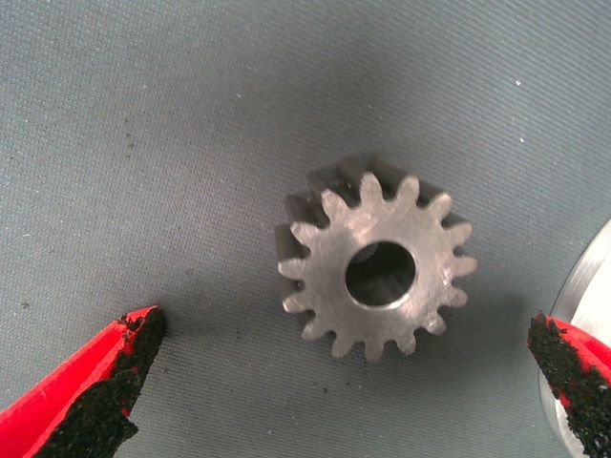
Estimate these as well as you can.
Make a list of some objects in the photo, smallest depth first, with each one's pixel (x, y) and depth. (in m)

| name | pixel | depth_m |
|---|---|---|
| metal gear | [394, 217] | 0.077 |
| round silver metal part | [582, 301] | 0.114 |

